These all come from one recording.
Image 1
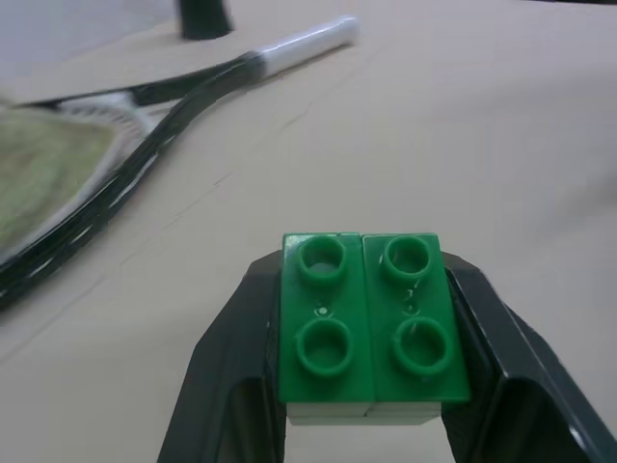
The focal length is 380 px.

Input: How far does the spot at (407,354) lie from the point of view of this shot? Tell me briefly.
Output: It's 6.7 cm away.
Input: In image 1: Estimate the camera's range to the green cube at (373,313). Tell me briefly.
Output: 7.0 cm, roughly.
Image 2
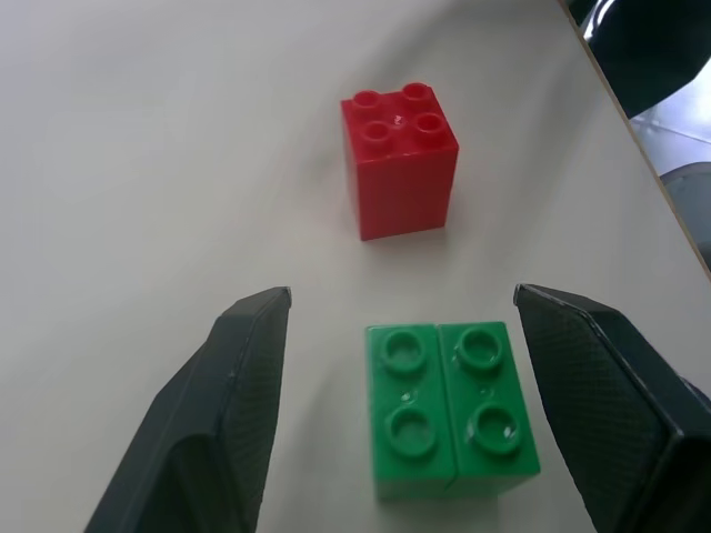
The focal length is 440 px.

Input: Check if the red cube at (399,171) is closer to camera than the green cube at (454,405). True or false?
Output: false
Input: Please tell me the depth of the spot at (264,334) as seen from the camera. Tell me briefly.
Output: It's roughly 8.2 cm from the lens.
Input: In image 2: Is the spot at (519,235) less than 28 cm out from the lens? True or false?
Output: true
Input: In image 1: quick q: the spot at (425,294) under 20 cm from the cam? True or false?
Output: true
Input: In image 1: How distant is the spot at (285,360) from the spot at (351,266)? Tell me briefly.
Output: Estimated: 2.2 cm.
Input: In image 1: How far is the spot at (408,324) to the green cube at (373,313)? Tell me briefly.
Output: Straight line: 0.7 cm.
